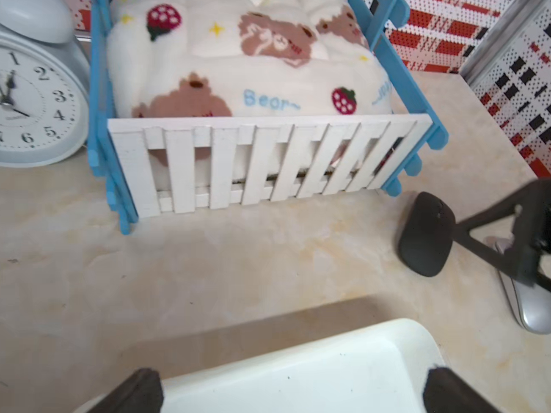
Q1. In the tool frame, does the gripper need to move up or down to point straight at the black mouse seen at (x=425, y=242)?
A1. down

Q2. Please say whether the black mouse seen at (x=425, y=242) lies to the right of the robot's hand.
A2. yes

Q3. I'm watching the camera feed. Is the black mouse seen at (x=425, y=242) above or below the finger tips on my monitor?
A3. above

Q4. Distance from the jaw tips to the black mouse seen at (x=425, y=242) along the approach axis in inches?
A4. 8.7

